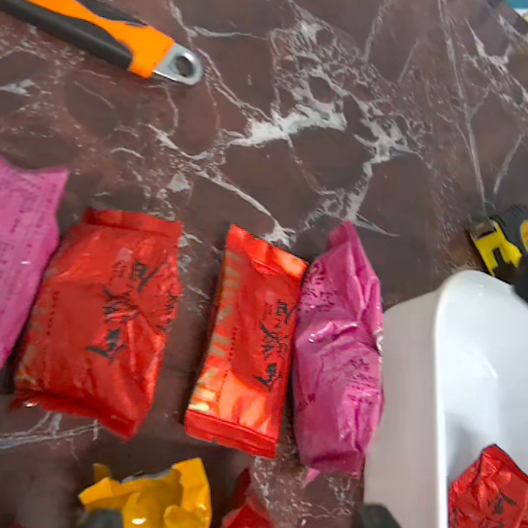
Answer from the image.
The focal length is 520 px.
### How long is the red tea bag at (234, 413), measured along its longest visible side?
105 mm

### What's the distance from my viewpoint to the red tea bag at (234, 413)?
263 mm

